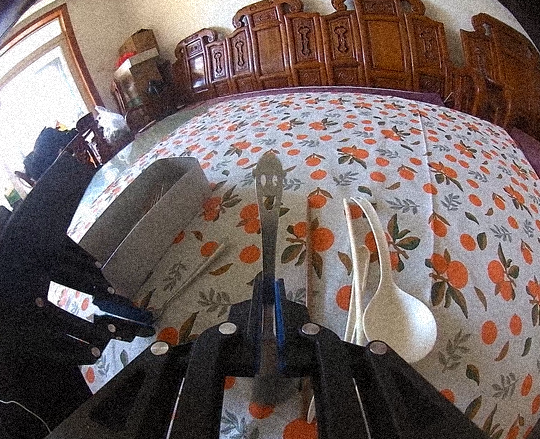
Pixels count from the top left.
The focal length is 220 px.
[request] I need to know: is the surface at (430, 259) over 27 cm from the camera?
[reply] no
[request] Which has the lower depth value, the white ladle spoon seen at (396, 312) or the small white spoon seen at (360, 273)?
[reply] the white ladle spoon
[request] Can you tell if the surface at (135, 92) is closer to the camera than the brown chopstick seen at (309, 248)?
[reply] no
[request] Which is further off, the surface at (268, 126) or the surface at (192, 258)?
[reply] the surface at (268, 126)
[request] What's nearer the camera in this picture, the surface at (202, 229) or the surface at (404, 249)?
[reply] the surface at (404, 249)
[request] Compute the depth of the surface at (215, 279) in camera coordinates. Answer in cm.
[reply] 20 cm
